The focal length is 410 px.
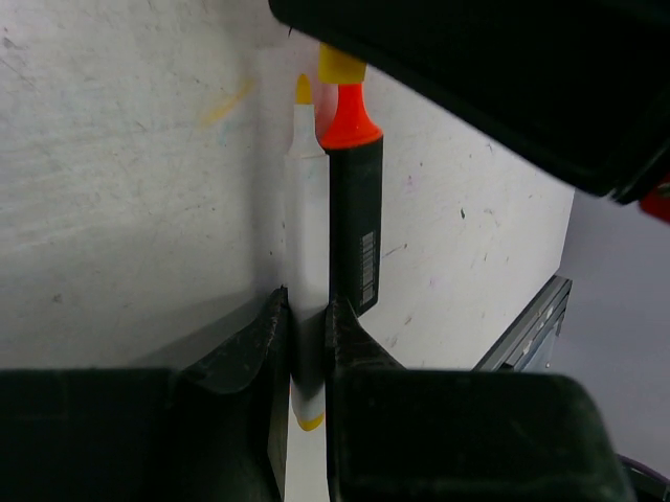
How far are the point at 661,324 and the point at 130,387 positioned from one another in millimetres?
622

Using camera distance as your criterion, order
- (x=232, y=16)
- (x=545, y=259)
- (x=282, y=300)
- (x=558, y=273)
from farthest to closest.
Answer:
(x=558, y=273) → (x=545, y=259) → (x=282, y=300) → (x=232, y=16)

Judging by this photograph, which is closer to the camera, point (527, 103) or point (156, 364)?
point (527, 103)

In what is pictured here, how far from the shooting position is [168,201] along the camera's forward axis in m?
0.11

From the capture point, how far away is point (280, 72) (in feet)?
0.41

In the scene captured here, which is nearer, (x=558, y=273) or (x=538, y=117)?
(x=538, y=117)

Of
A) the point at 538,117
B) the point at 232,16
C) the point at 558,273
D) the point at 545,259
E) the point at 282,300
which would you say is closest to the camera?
the point at 538,117

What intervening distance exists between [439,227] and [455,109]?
16.1 centimetres

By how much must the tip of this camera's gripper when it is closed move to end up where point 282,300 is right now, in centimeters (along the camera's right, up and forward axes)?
(-0.9, 0.2, -1.8)

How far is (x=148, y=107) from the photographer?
101 millimetres

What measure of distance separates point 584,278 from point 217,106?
555mm

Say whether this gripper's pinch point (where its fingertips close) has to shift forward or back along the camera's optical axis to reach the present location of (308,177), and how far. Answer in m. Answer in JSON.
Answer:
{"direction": "back", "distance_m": 0.024}

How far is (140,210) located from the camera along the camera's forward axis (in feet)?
0.35

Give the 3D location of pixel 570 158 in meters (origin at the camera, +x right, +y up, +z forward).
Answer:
(0.040, 0.016, 0.067)

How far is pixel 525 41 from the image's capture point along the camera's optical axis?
0.07 meters

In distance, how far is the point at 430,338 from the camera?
0.866 feet

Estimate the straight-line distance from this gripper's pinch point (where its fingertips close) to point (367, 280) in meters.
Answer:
0.03

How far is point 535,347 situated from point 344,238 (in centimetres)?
45.1

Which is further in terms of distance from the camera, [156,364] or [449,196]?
[449,196]

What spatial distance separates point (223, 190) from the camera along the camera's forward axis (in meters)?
0.12

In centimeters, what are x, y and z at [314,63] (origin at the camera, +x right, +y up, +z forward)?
(-0.4, 6.3, 13.5)

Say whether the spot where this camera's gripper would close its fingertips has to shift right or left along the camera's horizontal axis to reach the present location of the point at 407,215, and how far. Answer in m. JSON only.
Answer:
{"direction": "right", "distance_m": 0.045}

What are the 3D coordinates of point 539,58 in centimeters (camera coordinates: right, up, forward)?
(3.5, 3.2, 6.6)

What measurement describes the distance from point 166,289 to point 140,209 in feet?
0.08

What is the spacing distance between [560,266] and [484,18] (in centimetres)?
55.3

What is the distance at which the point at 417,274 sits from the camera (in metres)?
0.23

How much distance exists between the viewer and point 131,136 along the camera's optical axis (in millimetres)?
99
